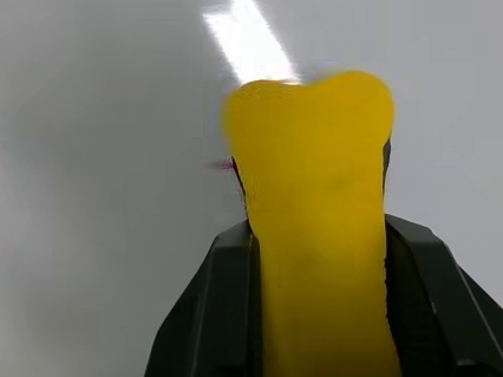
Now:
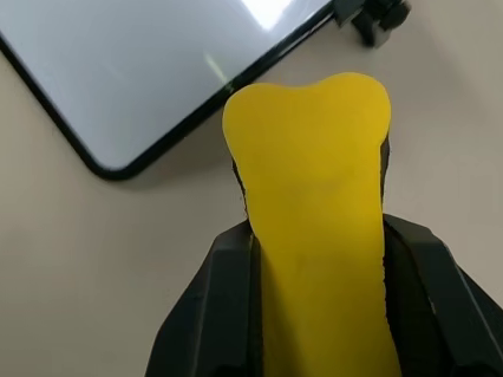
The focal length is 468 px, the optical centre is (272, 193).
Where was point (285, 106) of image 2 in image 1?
moved
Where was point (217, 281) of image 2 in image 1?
on the gripper
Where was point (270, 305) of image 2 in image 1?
moved
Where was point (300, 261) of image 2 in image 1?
moved
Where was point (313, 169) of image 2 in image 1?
moved
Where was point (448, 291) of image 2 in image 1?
on the gripper
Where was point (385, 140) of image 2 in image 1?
on the gripper
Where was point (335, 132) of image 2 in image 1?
moved
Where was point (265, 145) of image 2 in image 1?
moved
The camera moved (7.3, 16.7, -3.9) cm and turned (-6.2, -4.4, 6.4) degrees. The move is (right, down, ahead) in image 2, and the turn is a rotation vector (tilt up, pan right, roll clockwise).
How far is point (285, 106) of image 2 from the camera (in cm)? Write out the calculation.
In image 1: it moved, so can't triangulate
Depth ≈ 9.2 cm
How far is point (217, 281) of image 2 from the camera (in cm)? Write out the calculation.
In image 1: it moves with the camera, so can't triangulate
Depth ≈ 7.2 cm
